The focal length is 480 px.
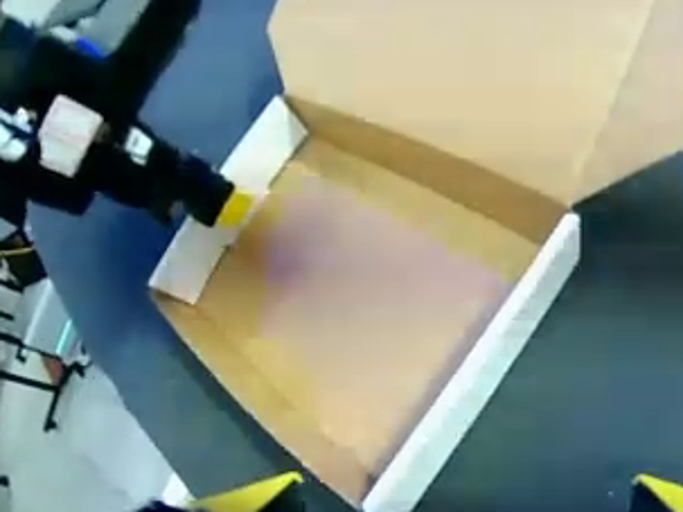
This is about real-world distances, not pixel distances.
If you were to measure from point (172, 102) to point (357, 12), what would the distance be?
0.918 feet

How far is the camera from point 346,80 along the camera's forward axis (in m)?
0.247

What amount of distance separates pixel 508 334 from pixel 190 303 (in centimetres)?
21.1

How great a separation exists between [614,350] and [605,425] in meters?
0.033

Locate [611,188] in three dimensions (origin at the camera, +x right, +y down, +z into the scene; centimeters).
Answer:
(13.2, -3.7, 20.5)

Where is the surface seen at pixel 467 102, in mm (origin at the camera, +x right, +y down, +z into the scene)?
(52, -68, 194)

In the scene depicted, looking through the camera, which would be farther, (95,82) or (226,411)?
(226,411)

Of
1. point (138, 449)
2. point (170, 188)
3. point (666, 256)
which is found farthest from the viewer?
point (138, 449)

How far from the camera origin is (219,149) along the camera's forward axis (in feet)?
1.202

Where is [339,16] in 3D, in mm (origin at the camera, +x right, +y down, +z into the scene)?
(-8, -137, 250)

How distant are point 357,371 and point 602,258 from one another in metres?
0.131

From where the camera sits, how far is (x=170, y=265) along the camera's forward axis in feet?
0.941

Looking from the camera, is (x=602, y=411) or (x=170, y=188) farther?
(x=170, y=188)

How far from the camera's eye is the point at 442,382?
205mm

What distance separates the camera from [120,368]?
332 mm

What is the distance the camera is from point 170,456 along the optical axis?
27.7 cm

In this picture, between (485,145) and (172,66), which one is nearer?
(485,145)

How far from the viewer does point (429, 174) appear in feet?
0.777

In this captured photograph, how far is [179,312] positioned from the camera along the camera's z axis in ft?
0.926

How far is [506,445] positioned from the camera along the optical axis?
0.184 m

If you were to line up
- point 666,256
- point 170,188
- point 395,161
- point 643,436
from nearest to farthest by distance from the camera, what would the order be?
point 643,436 → point 666,256 → point 170,188 → point 395,161

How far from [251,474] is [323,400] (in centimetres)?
6.5

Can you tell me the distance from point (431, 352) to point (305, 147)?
0.167m
